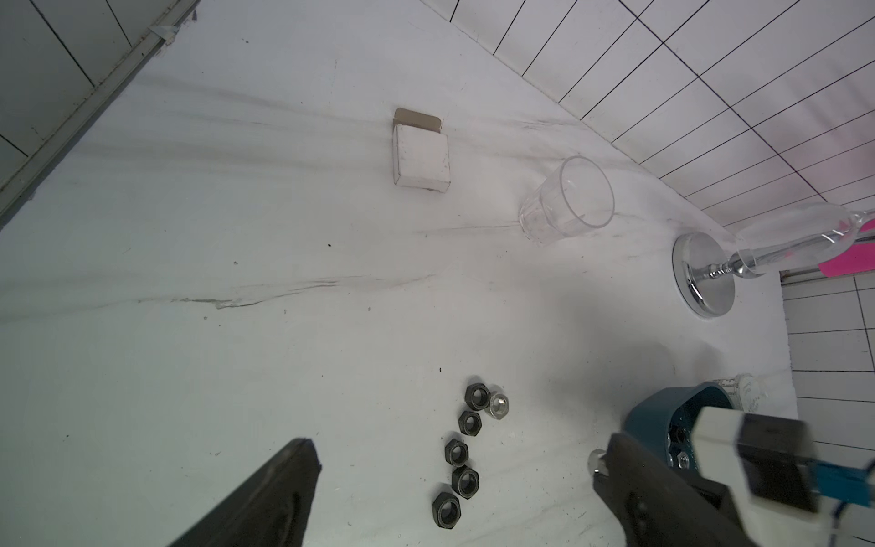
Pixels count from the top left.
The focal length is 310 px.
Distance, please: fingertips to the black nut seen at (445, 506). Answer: The distance separating the black nut seen at (445, 506) from the fingertips is 9.8 in.
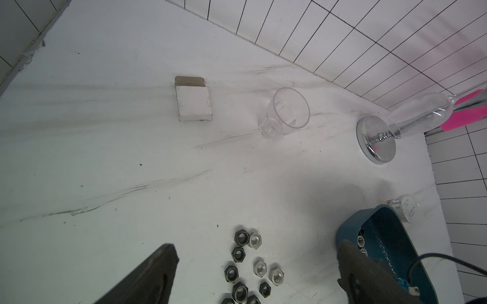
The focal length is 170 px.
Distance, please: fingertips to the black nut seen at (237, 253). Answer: The distance separating the black nut seen at (237, 253) from the fingertips is 9.4 in.
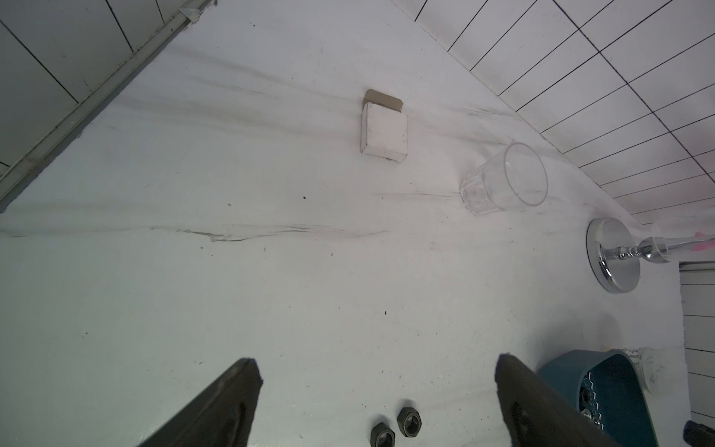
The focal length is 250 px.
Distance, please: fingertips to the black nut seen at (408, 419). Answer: The distance separating the black nut seen at (408, 419) from the fingertips is 10.1 in.
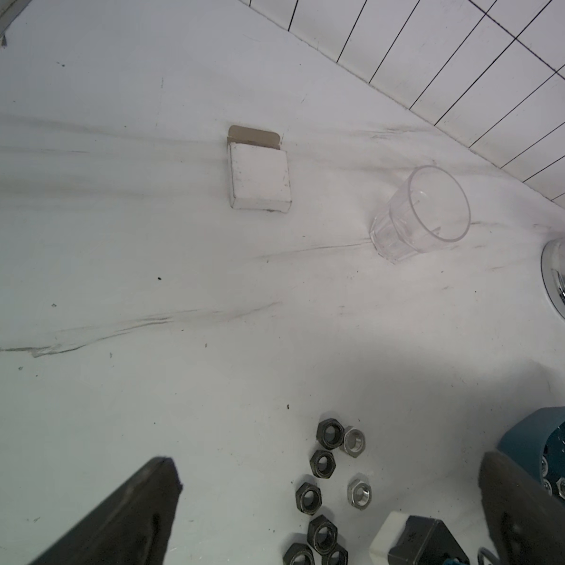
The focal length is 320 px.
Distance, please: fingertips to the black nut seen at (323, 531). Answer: The distance separating the black nut seen at (323, 531) from the fingertips is 9.8 in.
